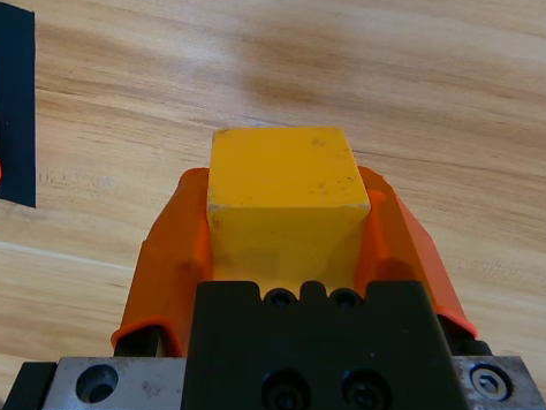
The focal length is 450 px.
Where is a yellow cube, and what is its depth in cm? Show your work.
Location: (288, 200)
Edge pixels: (207, 211), (368, 211)
Size in the image = 368 − 207 = 161 px
Real size ≈ 4.2 cm
Depth = focal length × real size / size in the image = 450 × 4.2 / 161 = 11.7 cm
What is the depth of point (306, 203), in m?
0.12
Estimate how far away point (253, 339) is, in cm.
7.3
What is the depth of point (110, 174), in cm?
22.8
